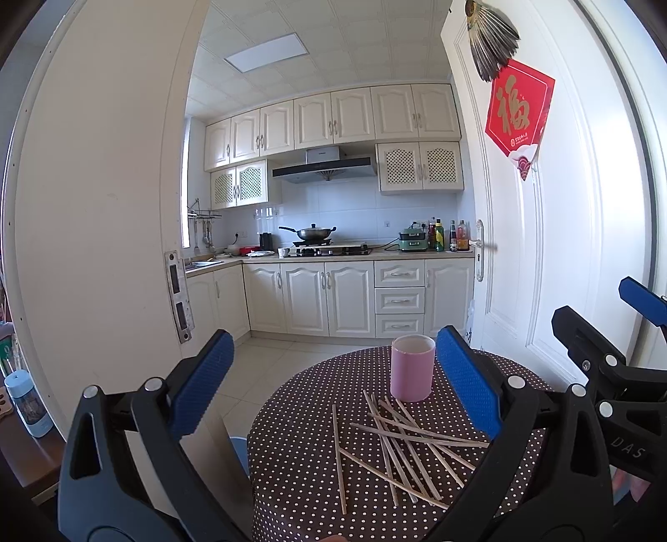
viewer distance to the red paper ornament seen at (519,113) (centimetres): 50.6
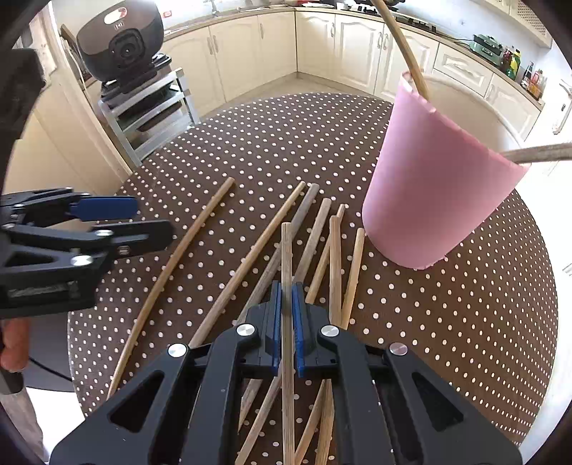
viewer distance to the metal rack seen at (149,107) (centimetres): 54.5
